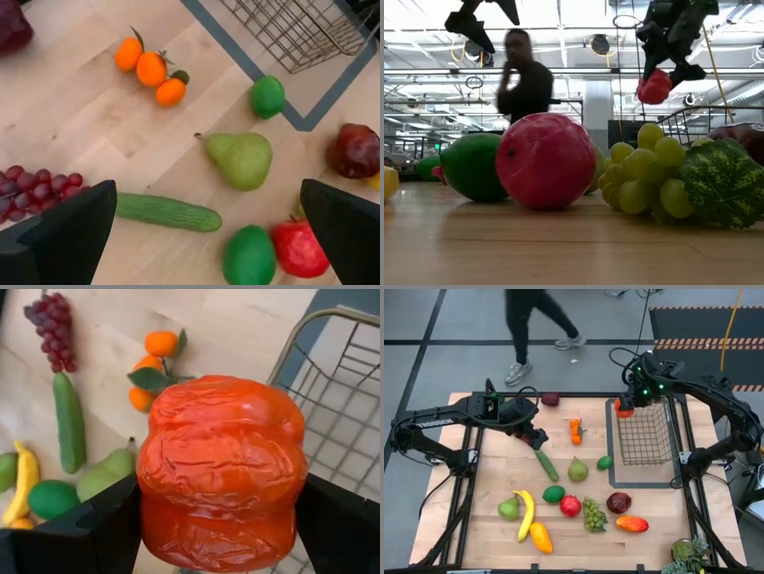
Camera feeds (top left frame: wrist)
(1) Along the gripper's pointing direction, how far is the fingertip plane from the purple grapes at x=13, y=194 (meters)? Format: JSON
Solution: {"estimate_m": 0.138}
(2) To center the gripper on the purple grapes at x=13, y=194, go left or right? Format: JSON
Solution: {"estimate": "left"}
